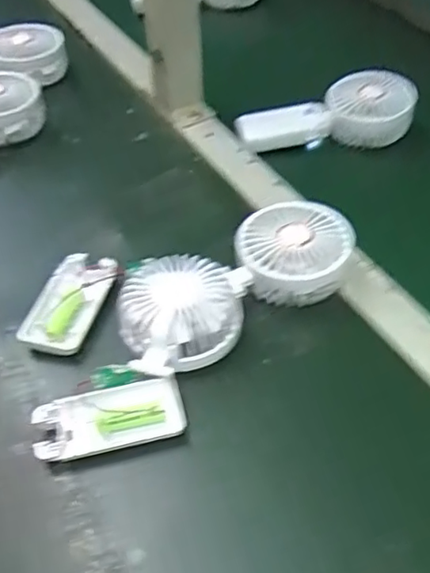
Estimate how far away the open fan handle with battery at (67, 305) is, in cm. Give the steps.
Edge pixels: (87, 253), (37, 351)
True size ≈ 8.8 cm
Apparent size = √((87 - 37)² + (351 - 253)²) = 110 px
Focal length ≈ 600 px
Depth = focal length × true size / apparent size = 600 × 8.8 / 110 = 48.0 cm
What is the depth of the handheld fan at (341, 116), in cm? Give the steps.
Edge pixels: (237, 117), (415, 110)
True size ≈ 19.2 cm
Apparent size = √((415 - 237)² + (117 - 110)²) = 178 px
Depth = focal length × true size / apparent size = 600 × 19.2 / 178 = 64.7 cm
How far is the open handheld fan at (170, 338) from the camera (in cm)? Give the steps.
Edge pixels: (208, 258), (66, 462)
True size ≈ 17.9 cm
Apparent size = √((208 - 66)² + (462 - 258)²) = 249 px
Depth = focal length × true size / apparent size = 600 × 17.9 / 249 = 43.1 cm
